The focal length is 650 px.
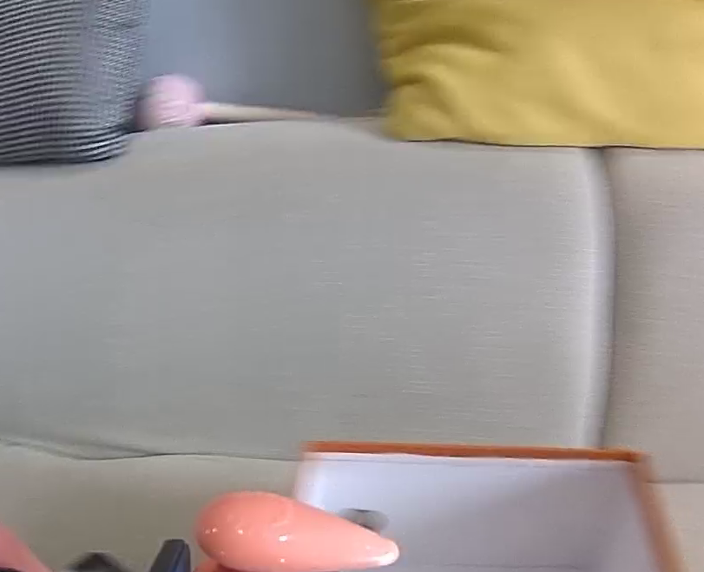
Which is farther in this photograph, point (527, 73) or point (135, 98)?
point (135, 98)

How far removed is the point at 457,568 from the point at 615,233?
313 millimetres

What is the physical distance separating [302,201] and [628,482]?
348mm

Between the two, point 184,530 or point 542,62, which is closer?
point 184,530

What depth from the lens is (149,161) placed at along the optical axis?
23.10 inches

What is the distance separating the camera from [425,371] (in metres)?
0.550

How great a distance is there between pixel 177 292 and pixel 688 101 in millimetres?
513

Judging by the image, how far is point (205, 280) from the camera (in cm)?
56.8

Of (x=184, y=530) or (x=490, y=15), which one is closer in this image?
(x=184, y=530)

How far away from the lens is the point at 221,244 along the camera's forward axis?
1.859 feet

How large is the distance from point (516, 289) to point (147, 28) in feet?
1.603

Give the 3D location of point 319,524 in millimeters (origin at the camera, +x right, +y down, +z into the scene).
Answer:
(-5, 42, 108)

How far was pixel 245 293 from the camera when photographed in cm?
56.4

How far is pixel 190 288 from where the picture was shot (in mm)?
569

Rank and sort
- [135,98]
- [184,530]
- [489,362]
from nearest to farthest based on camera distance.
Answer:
[184,530] → [489,362] → [135,98]

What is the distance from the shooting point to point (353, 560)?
106 mm

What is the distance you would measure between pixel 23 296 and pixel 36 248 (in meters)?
0.051

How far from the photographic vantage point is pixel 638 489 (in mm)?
352

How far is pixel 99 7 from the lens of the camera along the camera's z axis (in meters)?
0.572

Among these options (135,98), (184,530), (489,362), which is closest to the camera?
(184,530)

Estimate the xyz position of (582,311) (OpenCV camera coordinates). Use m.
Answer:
(0.199, 0.016, 0.535)

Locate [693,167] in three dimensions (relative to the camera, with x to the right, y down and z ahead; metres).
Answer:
(0.314, -0.120, 0.535)

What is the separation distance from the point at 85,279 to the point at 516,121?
0.420 m
